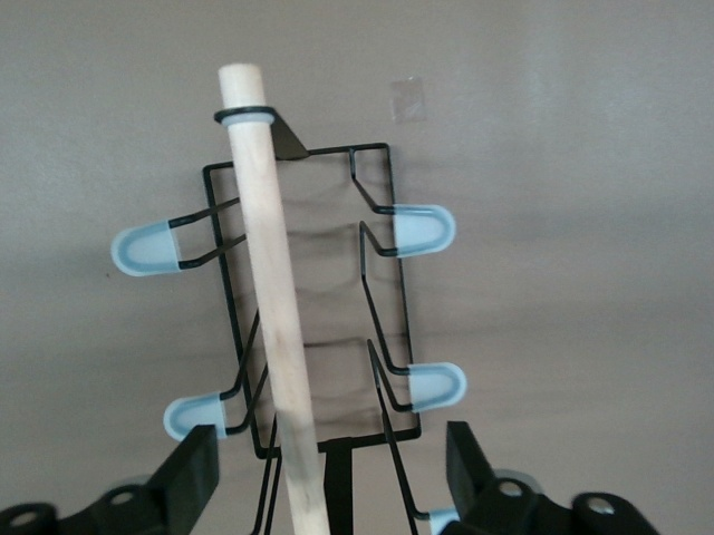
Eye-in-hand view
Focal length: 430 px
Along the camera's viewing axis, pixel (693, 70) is 0.308 m out.
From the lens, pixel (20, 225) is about 0.309 m away.
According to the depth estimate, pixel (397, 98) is 0.303 m from the camera.
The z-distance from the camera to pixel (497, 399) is 0.349 m.
